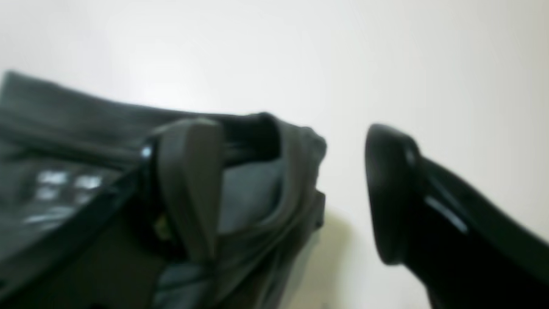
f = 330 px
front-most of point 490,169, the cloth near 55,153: the cloth near 55,153
